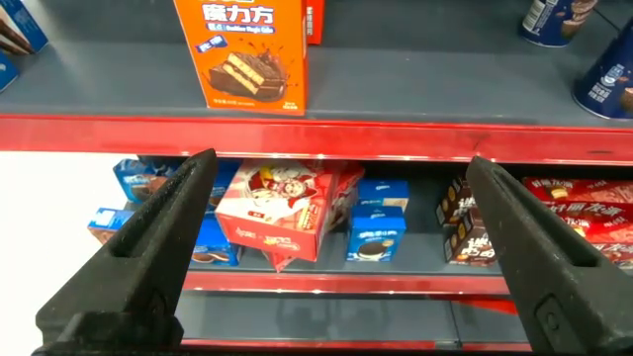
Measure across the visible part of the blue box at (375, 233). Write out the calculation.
Real span ≈ 9.7 cm
Endpoints: (350, 232), (403, 235)
Span in the image = √((403 − 350)² + (235 − 232)²) = 53 px
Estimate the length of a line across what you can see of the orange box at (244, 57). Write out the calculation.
Real span ≈ 10.2 cm
Endpoints: (193, 57), (306, 57)
Span in the image = 306 − 193 = 113 px
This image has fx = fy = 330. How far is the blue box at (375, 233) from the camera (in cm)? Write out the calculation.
Depth = focal length × real span ÷ span in the image = 330 × 9.7 ÷ 53 = 60.4 cm
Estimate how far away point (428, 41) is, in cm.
42.7
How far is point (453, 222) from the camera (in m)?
0.687
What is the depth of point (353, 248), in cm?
64.0
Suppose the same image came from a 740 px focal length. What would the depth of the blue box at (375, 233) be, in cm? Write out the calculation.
Depth = focal length × real span ÷ span in the image = 740 × 9.7 ÷ 53 = 135.4 cm
